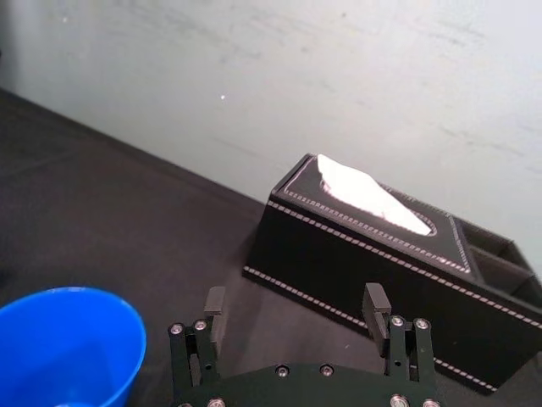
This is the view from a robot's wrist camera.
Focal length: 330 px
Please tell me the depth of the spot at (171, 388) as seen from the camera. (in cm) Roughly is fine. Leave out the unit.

21

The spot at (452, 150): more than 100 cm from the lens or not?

No.

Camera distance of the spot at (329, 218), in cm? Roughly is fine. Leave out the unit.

26

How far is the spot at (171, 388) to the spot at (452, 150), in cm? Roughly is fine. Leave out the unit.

57

